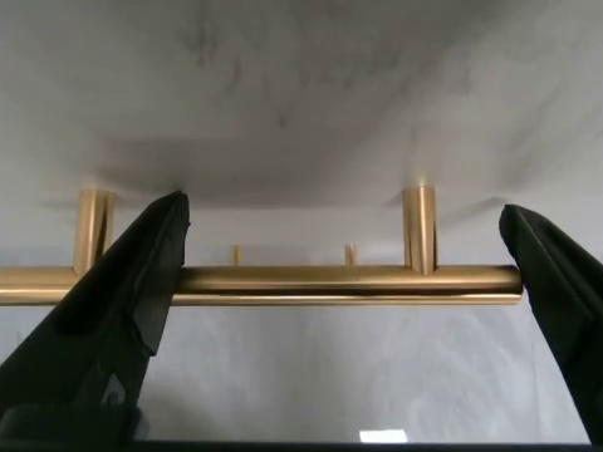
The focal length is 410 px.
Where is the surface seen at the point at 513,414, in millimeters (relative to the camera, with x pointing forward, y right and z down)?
(495, 261, 233)

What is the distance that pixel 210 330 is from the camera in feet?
1.683

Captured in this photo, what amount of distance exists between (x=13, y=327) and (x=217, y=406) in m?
0.271

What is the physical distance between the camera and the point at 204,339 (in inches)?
20.14

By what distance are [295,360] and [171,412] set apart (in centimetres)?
16.2

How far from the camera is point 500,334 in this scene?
50.6 centimetres

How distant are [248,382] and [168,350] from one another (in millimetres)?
104

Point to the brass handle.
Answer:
[258, 283]

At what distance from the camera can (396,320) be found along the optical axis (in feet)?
1.673

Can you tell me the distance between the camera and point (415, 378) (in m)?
0.502

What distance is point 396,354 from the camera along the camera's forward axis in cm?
50.5

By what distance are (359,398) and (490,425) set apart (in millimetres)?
164

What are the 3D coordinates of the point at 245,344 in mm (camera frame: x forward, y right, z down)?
(510, -69, 146)

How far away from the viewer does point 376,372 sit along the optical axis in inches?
19.81

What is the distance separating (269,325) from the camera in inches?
20.16
